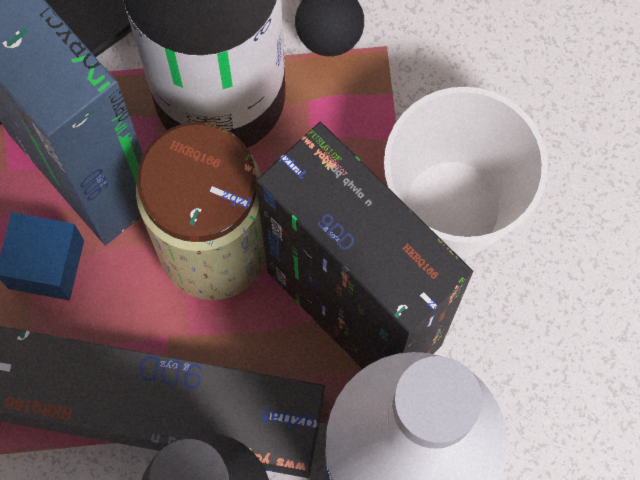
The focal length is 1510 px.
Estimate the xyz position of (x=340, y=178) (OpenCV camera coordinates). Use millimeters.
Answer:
(9, -27, 671)

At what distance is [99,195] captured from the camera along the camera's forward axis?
77.0cm

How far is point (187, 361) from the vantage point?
789 millimetres

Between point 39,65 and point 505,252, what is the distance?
11.86 inches

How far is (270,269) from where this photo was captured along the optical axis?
0.823 metres

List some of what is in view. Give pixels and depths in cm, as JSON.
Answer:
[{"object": "bottle", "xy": [415, 423], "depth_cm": 51.8}, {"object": "cup", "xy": [467, 165], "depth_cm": 85.3}]

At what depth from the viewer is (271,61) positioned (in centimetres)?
77.1

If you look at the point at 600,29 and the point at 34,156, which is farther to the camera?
the point at 600,29

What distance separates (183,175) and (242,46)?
6.7 centimetres

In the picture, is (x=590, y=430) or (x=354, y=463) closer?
(x=354, y=463)

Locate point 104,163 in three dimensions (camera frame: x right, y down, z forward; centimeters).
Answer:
(-10.5, -3.7, 73.8)

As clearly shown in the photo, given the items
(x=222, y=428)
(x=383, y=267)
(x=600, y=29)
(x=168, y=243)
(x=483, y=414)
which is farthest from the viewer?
(x=600, y=29)

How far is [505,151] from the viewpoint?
2.673 ft

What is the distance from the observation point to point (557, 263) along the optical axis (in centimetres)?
84.6

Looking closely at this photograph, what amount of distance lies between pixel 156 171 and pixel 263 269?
0.143 meters

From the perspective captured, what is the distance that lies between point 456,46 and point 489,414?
32.1 cm

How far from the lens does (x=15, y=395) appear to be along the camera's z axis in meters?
0.784

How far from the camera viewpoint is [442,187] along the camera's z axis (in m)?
0.850
